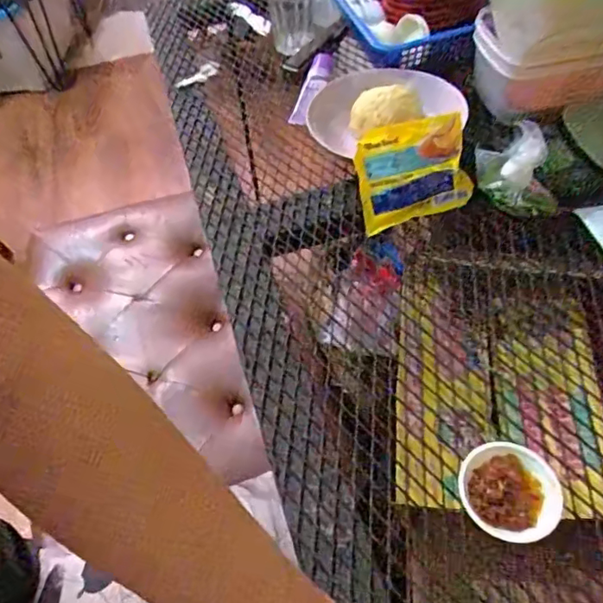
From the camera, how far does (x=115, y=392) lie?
0.930 ft

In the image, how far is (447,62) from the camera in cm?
74.2

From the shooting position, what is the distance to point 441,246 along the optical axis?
0.628 m

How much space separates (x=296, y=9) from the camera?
0.850 m

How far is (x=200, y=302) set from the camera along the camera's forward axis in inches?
38.44

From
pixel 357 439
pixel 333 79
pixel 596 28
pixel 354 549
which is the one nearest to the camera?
pixel 354 549

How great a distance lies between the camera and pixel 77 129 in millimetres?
2154

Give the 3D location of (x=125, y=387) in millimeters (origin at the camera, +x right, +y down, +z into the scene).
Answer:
(-92, 45, 284)

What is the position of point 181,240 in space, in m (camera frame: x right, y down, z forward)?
(-0.236, -0.120, 1.070)

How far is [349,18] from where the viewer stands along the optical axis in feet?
2.802

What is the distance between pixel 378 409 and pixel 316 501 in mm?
100

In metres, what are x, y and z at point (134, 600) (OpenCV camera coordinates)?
(-0.189, 0.338, 0.613)

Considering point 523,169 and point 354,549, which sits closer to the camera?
point 354,549

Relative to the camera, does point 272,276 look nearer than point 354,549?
No

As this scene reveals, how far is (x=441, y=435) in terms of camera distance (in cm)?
49.1

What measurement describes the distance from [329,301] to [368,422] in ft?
0.460

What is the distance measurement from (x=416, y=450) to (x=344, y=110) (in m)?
0.480

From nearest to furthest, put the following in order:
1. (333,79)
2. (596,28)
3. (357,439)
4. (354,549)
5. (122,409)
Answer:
(122,409), (354,549), (357,439), (596,28), (333,79)

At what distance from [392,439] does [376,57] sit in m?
0.592

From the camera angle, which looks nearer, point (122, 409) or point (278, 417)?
point (122, 409)

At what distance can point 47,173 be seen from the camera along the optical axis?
2.194 m

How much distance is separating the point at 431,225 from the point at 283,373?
0.255 metres

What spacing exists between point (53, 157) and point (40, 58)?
0.362 meters
